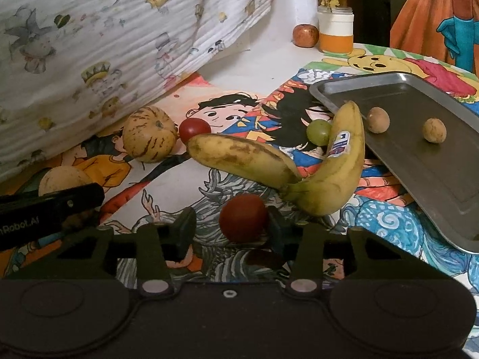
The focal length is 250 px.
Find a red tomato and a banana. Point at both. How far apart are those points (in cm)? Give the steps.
Red tomato: at (190, 127), depth ≈ 24.5 cm
Banana: at (254, 161), depth ≈ 18.9 cm
Difference in the image plane ≈ 6.5 cm
Depth difference = 24.5 − 18.9 = 5.6 cm
Distance = √(difference in the image plane² + depth difference²) = √(6.5² + 5.6²) = 8.6 cm
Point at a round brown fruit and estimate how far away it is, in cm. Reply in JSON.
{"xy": [305, 34], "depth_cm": 53.4}
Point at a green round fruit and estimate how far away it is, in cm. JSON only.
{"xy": [318, 132], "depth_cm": 22.4}
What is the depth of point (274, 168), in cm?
17.8
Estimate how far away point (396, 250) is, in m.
0.065
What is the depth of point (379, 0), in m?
0.578
